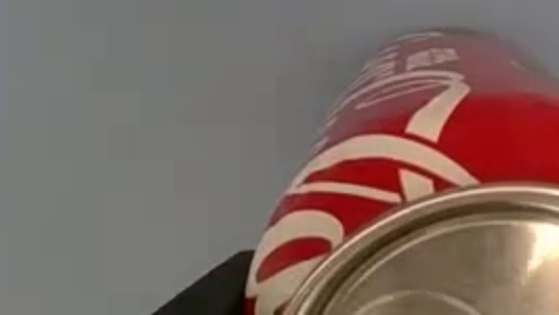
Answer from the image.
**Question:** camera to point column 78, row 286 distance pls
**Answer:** ~20.4 centimeters

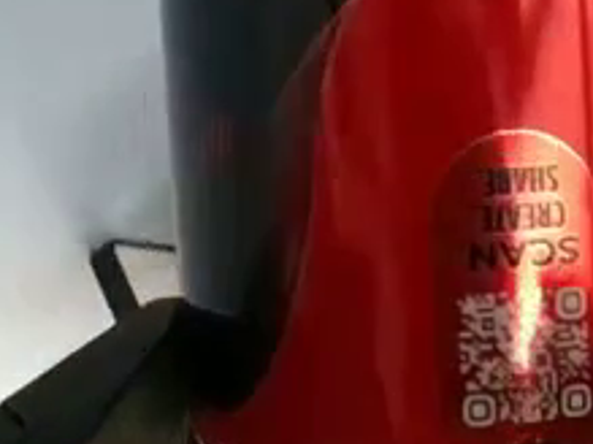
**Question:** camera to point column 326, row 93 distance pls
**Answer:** ~7.9 centimeters

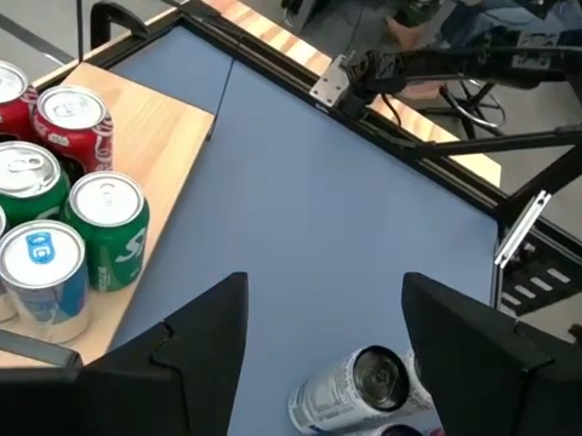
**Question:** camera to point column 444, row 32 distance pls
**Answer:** ~218.6 centimeters

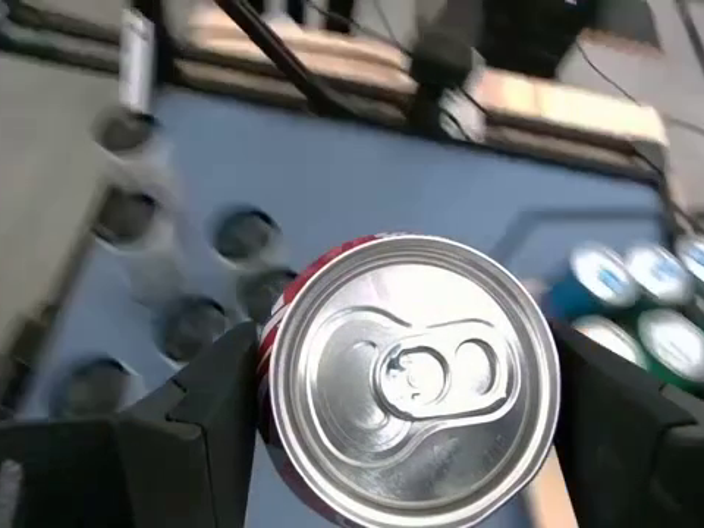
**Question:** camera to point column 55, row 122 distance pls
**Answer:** ~146.6 centimeters

